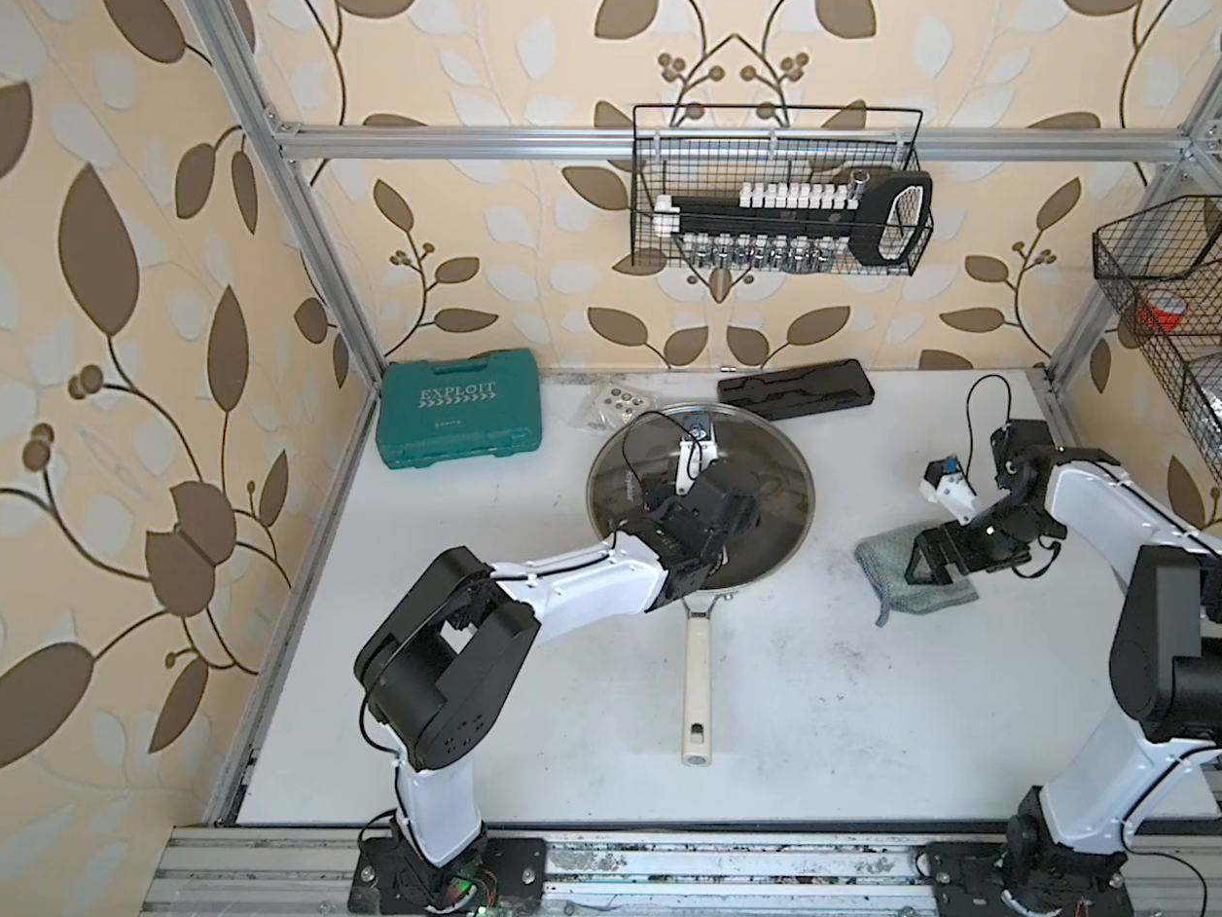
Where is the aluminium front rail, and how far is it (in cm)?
(209, 877), 76.5 cm
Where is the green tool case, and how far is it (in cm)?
(488, 400), 112.5 cm
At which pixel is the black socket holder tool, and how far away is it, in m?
(877, 218), 0.851 m
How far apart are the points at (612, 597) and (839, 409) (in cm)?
67.9
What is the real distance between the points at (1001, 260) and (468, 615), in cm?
95.6
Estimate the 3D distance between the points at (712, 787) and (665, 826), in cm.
6.8
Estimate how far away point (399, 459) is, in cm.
107.7
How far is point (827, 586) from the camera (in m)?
0.977
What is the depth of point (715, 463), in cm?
71.7
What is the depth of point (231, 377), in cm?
89.5
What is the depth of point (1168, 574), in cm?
49.7
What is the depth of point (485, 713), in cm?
49.2
